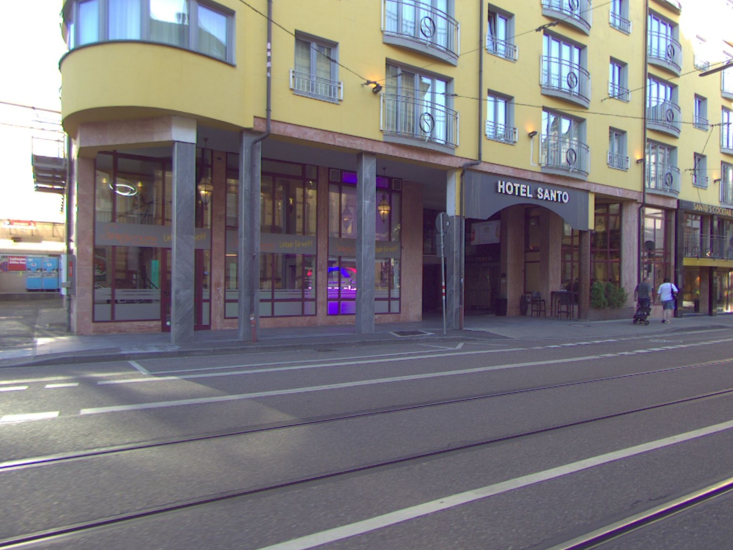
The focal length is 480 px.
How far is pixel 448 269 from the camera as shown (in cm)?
1557

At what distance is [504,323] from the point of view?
1502cm

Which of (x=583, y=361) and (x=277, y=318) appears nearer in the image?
(x=583, y=361)

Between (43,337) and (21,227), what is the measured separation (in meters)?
22.1

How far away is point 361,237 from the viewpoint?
1370cm

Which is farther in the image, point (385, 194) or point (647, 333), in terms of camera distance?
point (385, 194)

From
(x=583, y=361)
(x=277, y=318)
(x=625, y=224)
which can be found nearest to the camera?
(x=583, y=361)

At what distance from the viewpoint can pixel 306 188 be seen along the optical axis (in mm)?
17333

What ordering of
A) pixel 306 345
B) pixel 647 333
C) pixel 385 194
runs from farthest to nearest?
pixel 385 194, pixel 647 333, pixel 306 345

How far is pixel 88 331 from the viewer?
925 cm

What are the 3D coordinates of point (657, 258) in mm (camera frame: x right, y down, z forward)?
(13472, -748, 23244)

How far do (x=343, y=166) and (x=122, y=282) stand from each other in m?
8.88

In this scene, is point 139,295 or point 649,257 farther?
point 649,257

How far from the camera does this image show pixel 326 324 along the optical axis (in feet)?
40.5

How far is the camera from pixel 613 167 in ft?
67.3

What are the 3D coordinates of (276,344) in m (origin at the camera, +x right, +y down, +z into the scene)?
(-1.66, 1.23, 8.74)

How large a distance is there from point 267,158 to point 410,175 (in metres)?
5.65

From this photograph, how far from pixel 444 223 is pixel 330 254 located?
579 cm

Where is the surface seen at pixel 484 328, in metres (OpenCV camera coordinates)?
(3.35, 1.46, 13.95)

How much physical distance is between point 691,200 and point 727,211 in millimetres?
4585

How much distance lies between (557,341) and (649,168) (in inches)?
583

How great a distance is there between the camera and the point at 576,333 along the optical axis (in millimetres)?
13291

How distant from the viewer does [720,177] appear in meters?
26.1
